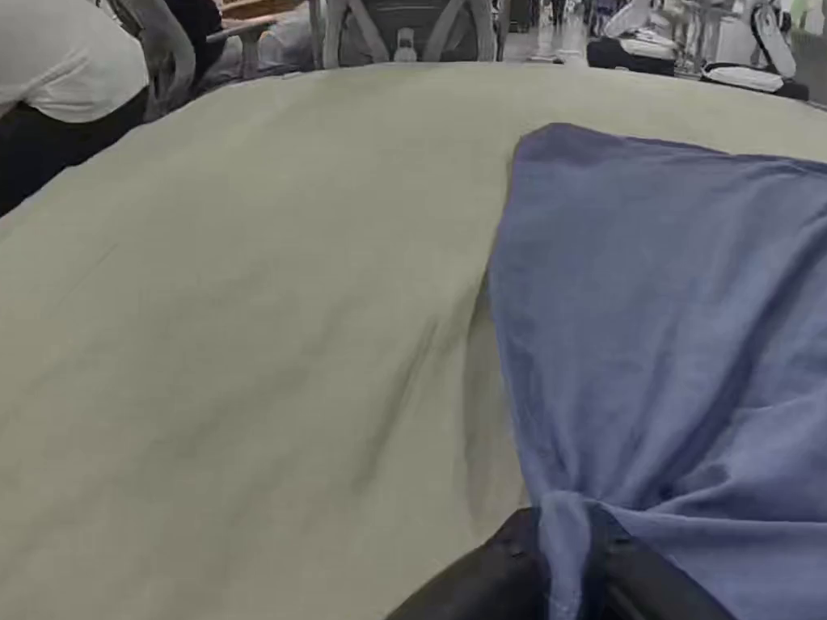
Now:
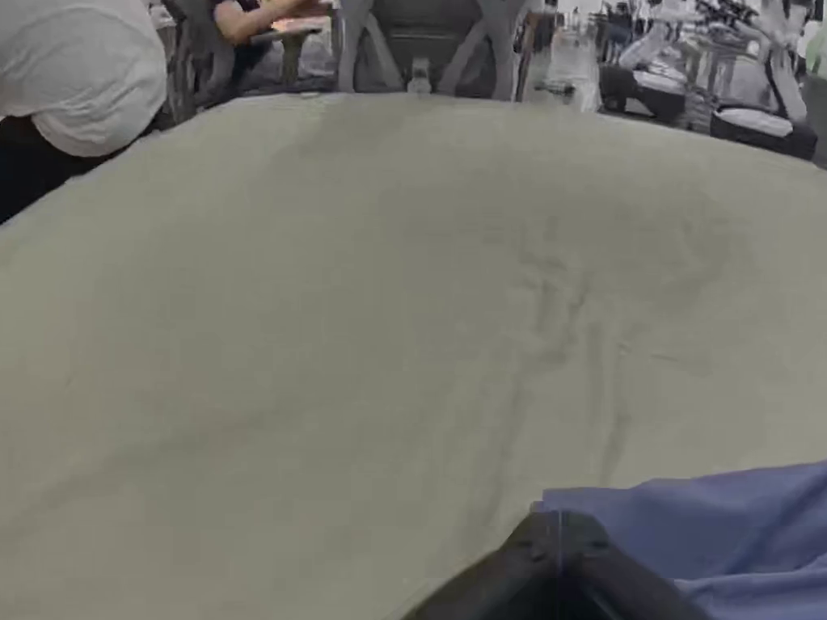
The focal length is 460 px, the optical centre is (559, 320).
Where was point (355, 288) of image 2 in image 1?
[340, 201]
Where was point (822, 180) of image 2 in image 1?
[810, 114]
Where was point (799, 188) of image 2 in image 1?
[786, 119]
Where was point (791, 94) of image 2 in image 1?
[778, 50]
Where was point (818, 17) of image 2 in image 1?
out of view
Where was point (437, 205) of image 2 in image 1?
[422, 139]
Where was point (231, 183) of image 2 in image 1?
[224, 146]
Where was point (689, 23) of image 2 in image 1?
out of view
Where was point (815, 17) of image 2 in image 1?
out of view
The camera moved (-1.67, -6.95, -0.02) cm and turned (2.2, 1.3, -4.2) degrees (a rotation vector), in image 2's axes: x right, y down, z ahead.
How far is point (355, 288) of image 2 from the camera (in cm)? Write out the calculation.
Same point in image 1: (340, 201)
Lens distortion: too large to triangulate
Depth by eye ~ 32.9 cm
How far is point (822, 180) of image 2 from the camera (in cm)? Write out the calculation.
Same point in image 1: (810, 114)
Lens distortion: too large to triangulate
Depth by eye ~ 87.0 cm
